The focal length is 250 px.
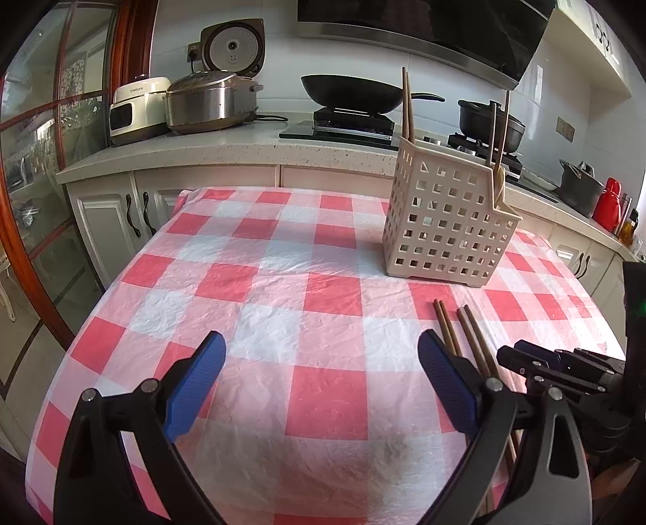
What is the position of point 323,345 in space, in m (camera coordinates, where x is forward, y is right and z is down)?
(0.199, 0.001, 0.066)

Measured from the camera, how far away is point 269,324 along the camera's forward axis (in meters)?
0.212

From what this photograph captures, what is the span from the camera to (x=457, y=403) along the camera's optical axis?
0.071 m

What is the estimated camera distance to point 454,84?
0.724 m

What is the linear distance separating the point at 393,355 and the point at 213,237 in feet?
0.874

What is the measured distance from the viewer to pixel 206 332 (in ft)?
0.646

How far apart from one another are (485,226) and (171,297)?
338mm

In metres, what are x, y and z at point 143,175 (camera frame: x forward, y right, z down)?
(0.452, -0.424, -0.214)

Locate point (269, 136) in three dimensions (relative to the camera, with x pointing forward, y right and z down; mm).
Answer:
(483, -113, -280)

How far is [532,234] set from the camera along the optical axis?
46.7 centimetres

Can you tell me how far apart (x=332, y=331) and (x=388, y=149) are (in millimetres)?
409

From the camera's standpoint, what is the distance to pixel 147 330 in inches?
7.33

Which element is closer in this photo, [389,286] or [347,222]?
[389,286]

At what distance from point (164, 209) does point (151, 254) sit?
0.310 m

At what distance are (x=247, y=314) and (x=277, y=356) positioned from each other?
0.052 m

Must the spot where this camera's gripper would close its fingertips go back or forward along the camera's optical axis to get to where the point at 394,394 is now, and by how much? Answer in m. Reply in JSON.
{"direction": "forward", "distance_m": 0.035}

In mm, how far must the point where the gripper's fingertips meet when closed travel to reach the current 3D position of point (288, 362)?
71

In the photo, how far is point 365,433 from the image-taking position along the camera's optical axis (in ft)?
0.462

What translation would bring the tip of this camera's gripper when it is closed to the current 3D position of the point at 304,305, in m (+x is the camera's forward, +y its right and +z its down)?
(0.103, -0.017, 0.003)

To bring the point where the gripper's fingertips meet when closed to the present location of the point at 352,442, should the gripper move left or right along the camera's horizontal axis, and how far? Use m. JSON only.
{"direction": "right", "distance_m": 0.021}

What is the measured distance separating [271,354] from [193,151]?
1.403 ft

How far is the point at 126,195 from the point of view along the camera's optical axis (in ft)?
1.570

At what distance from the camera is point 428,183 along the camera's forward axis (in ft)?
0.683

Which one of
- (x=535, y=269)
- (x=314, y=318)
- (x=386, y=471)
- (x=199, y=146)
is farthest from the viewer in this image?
(x=199, y=146)

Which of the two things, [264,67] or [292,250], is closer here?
[292,250]

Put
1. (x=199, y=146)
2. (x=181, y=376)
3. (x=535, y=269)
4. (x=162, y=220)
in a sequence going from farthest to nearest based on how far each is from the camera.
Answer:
1. (x=162, y=220)
2. (x=199, y=146)
3. (x=535, y=269)
4. (x=181, y=376)

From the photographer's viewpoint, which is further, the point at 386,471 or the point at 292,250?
the point at 292,250
